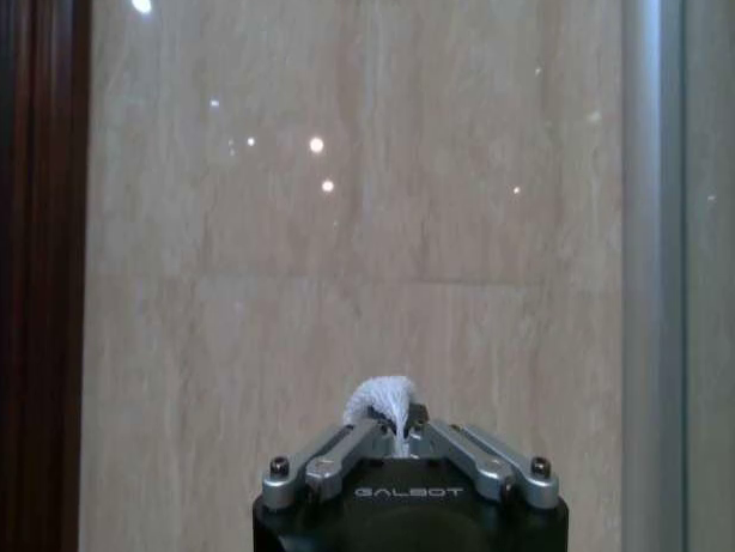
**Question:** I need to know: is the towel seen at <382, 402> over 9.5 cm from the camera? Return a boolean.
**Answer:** true

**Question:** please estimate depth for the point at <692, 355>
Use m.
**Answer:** It's roughly 0.327 m from the lens.

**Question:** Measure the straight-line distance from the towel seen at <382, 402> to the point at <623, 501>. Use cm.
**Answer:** Looks like 31.4 cm.

